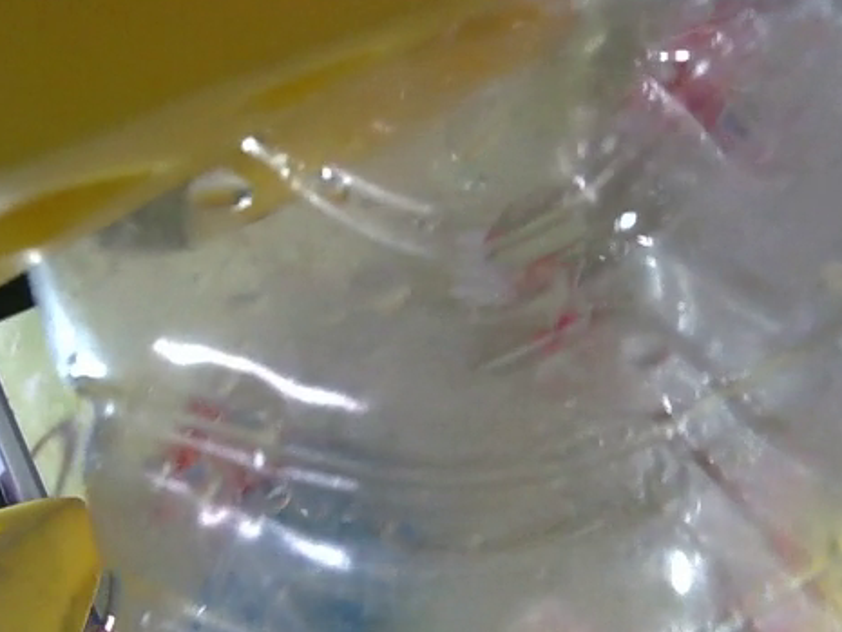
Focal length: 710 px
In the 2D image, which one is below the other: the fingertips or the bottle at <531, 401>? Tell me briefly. The fingertips appear below the bottle at <531, 401> in the 2D image.
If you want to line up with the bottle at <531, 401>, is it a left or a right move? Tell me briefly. Right.
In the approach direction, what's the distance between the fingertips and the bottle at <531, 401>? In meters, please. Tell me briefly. Roughly 0.141 meters.
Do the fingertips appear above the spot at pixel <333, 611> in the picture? Yes.
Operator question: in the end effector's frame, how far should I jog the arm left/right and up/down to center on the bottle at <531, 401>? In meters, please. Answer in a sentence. Move the gripper 0.035 meters right and 0.085 meters down.
